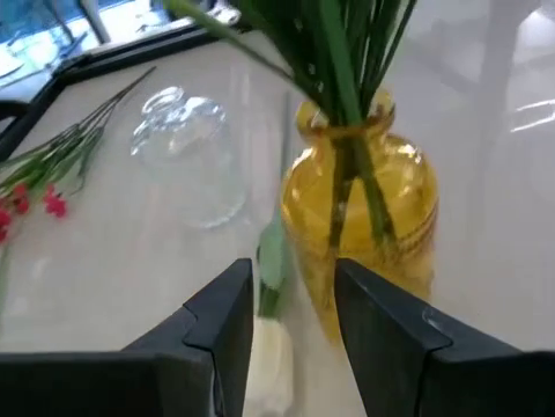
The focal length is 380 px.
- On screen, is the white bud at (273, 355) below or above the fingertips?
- below
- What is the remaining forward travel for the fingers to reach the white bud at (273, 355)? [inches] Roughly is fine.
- approximately 3 inches
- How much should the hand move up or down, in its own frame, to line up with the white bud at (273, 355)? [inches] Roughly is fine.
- 4 inches down
